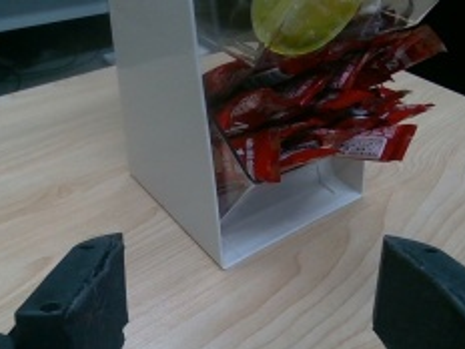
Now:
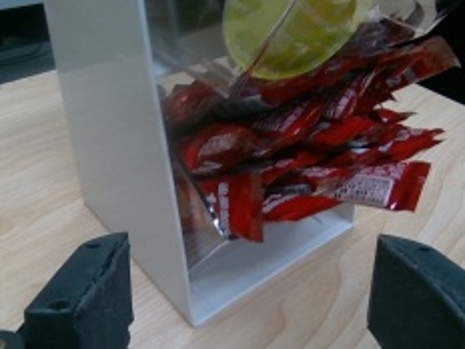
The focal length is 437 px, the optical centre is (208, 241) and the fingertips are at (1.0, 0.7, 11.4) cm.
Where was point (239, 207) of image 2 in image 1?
[262, 157]
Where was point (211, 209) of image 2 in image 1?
[240, 159]
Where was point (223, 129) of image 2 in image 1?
[250, 92]
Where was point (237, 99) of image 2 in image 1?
[261, 72]
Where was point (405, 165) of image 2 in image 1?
[397, 127]
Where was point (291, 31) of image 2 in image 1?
[301, 17]
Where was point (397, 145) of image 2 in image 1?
[392, 114]
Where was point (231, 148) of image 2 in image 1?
[256, 107]
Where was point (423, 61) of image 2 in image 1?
[415, 46]
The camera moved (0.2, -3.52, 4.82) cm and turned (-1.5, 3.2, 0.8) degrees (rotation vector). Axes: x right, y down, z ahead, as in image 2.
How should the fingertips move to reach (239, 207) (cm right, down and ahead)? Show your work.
In image 1: (262, 157)
Lens distortion: small
Without the rotation = (262, 157) rotated by (1.5, -3.2, -0.8) degrees = (236, 145)
Shift in y = 145 − 207 = -62 px
Pixels from centre = 145 − 241 = -96 px
Depth = (focal length × move down − pixels from centre × move ahead) / shift = (437 × (-3.52) − (-96) × 4.82) / (-62) = (-1538.24 − (-462.72)) / (-62) = -1075.52 / (-62) = 17.3 cm
Right of the camera = (x − centre x) × depth / focal length = (239 − 208) × 17.3 / 437 = 1.2 cm
Down from the camera = (y − centre y) × depth / focal length = (207 − 241) × 17.3 / 437 = -1.3 cm
From the fingertips = (right, down, depth) − fingertips = (1.2, -1.3, 17.3) − (1.0, 0.7, 11.4) = (0.2, -2.0, 5.9) cm
Between the fingers? no
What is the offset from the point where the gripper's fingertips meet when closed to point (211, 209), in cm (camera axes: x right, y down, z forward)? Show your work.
In image 1: (240, 159)
Lens distortion: small
Without the rotation = (240, 159) rotated by (1.5, -3.2, -0.8) degrees = (214, 147)
Shift in y = 147 − 209 = -62 px
Pixels from centre = 147 − 241 = -94 px
Depth = (focal length × move down − pixels from centre × move ahead) / shift = (437 × (-3.52) − (-94) × 4.82) / (-62) = (-1538.24 − (-453.08)) / (-62) = -1085.16 / (-62) = 17.5 cm
Right of the camera = (x − centre x) × depth / focal length = (211 − 208) × 17.5 / 437 = 0.1 cm
Down from the camera = (y − centre y) × depth / focal length = (209 − 241) × 17.5 / 437 = -1.3 cm
From the fingertips = (right, down, depth) − fingertips = (0.1, -1.3, 17.5) − (1.0, 0.7, 11.4) = (-0.9, -2.0, 6.1) cm
Between the fingers? no
